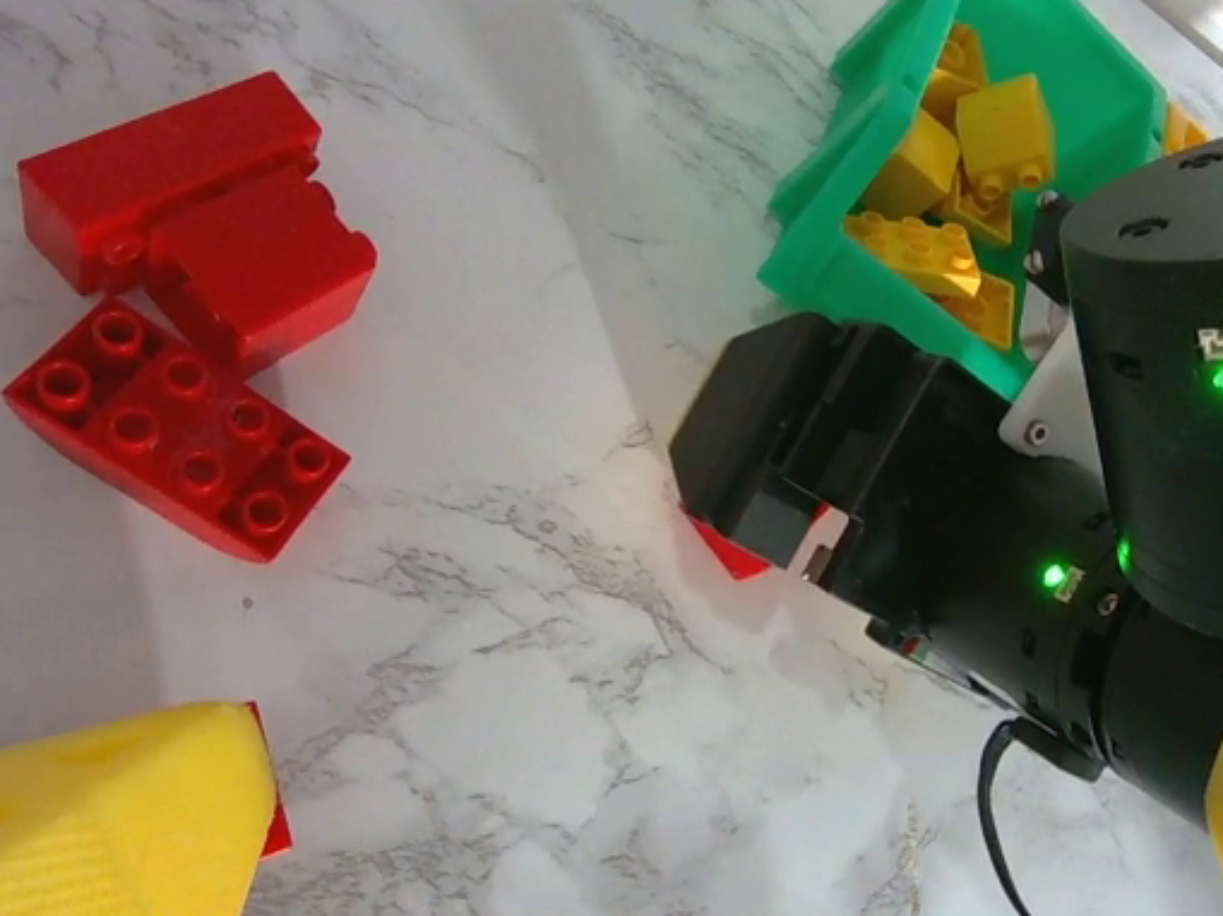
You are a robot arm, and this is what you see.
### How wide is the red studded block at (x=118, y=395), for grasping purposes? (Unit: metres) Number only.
0.033

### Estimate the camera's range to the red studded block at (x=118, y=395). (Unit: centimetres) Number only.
20.4

